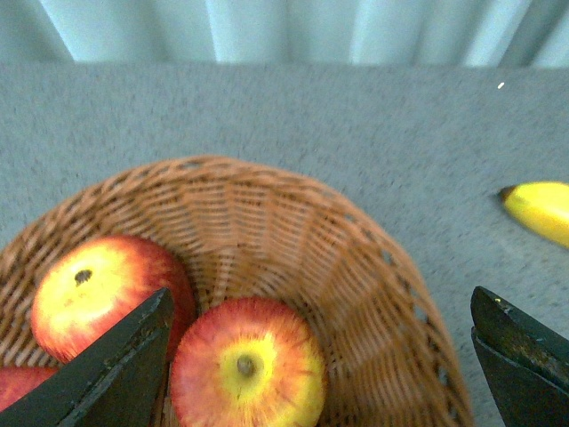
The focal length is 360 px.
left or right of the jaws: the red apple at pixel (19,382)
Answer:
Left.
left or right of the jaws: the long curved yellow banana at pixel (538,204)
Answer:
Right.
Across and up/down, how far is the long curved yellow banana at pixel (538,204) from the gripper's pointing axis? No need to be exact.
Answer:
Right by 16cm and down by 4cm.
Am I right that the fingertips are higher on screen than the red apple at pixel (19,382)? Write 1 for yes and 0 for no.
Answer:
1.
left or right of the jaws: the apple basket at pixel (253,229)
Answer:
Left.
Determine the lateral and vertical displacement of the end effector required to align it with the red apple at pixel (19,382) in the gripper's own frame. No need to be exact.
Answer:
Left by 11cm and down by 5cm.
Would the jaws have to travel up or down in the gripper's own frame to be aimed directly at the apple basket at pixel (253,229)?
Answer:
Down.
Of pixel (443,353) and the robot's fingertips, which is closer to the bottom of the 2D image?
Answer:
Pixel (443,353).
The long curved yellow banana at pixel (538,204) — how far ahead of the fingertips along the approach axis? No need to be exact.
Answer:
~13cm.
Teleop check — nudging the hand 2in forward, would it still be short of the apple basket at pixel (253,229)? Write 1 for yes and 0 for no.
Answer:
1
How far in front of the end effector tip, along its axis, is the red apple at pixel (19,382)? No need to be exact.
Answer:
~1cm.
